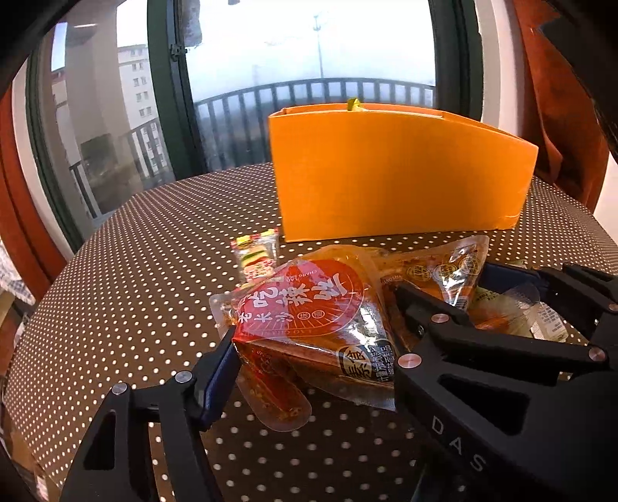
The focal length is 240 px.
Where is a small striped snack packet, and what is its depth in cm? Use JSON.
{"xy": [257, 255], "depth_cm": 19.5}
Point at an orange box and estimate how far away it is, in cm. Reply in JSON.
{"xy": [398, 170], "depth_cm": 18.1}
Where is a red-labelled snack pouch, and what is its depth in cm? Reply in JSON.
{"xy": [305, 309], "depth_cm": 11.0}
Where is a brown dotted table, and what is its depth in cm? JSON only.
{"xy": [135, 270], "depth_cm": 22.4}
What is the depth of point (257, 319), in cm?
10.6
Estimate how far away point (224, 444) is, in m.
0.10
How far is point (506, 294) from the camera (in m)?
0.11
